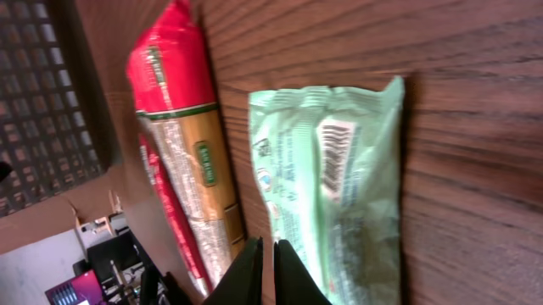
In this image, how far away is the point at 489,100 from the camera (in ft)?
0.25

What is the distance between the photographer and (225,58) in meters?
0.17

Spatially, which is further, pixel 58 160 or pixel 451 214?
pixel 58 160

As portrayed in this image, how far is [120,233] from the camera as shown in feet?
12.27

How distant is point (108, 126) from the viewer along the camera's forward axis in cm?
53.9

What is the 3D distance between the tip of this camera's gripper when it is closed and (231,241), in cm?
12.4

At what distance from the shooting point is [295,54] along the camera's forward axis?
0.13 m

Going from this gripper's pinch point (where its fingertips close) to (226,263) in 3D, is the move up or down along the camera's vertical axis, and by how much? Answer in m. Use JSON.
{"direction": "down", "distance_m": 0.052}

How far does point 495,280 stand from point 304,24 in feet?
0.39

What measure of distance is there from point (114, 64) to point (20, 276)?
4470 mm

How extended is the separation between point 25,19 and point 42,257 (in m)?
4.31

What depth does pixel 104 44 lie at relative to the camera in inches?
15.64

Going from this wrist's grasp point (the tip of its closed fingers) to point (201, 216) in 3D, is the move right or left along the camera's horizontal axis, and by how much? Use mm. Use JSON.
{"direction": "left", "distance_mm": 50}

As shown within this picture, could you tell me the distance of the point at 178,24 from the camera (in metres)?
0.17

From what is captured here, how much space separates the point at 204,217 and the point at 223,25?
132 mm

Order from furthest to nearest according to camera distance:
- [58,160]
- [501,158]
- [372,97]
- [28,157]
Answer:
[58,160] → [28,157] → [372,97] → [501,158]

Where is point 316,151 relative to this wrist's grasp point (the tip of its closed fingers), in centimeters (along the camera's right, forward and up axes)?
(1.9, 1.1, 3.5)

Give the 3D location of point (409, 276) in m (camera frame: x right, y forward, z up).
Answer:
(0.059, 0.115, -0.053)

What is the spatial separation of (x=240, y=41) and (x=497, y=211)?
138mm

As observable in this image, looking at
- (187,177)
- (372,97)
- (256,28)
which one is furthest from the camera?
(187,177)

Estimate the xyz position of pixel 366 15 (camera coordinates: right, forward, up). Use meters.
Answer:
(0.034, 0.096, 0.048)

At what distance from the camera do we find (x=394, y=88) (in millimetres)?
94

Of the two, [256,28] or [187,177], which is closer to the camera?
[256,28]

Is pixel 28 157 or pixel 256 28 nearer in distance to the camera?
pixel 256 28

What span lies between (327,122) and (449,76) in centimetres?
4.0

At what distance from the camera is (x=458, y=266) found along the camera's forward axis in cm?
9.7

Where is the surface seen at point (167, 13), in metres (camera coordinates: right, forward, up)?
(-0.061, 0.165, 0.083)
